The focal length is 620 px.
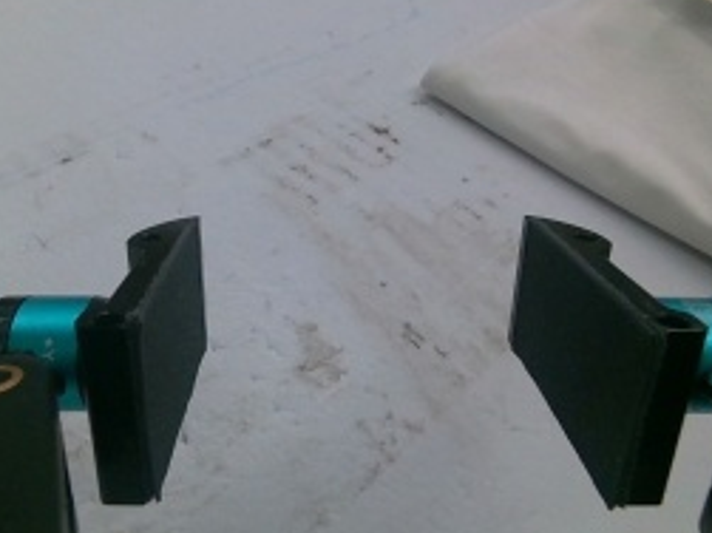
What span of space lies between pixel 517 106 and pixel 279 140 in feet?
0.34

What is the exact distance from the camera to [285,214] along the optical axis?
0.22m

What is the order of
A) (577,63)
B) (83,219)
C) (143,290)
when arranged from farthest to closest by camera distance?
(577,63) → (83,219) → (143,290)

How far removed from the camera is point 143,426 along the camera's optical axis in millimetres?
77

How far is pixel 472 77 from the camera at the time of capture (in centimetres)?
28.1

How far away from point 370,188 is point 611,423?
0.16m

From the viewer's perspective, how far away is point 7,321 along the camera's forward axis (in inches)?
3.09

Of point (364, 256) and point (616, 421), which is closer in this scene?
point (616, 421)

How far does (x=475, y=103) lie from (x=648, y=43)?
101 mm

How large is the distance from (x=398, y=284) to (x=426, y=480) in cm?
6.6

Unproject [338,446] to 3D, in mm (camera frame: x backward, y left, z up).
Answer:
(-159, 5, -46)

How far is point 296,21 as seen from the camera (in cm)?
33.2

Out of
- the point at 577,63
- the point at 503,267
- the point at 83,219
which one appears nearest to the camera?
the point at 83,219

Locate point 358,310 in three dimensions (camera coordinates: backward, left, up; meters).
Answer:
(-0.192, 0.000, -0.014)

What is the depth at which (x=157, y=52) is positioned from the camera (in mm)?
280

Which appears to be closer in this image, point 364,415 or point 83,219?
point 364,415

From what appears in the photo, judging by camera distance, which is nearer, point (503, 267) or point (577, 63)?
point (503, 267)

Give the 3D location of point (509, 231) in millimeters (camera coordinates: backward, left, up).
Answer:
(-234, -56, 13)

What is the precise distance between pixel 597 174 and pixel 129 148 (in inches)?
7.28

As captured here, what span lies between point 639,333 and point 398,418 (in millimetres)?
97

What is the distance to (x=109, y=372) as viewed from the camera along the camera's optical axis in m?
0.07

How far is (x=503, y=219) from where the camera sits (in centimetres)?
23.8

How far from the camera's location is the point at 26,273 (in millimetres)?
176
